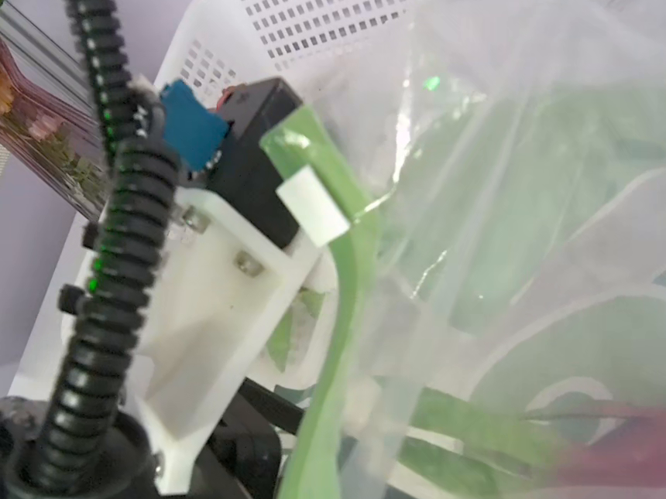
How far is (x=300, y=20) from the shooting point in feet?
1.631

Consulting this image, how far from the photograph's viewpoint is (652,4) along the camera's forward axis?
0.384m

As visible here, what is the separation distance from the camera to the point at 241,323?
0.125 meters

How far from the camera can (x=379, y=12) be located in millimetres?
466

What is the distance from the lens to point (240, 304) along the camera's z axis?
127mm

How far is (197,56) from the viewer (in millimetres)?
507

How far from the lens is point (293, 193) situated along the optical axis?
4.74 inches

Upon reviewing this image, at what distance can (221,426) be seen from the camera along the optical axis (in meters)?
0.133

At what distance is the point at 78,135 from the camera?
1.705 feet
